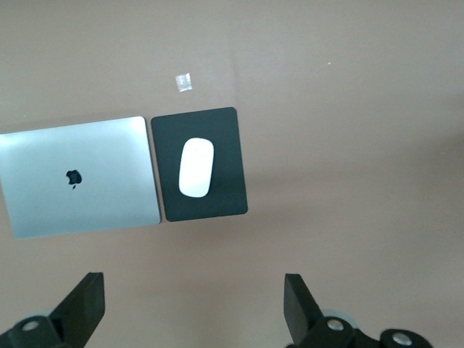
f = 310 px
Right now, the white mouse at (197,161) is 42.1 centimetres from the gripper tips.
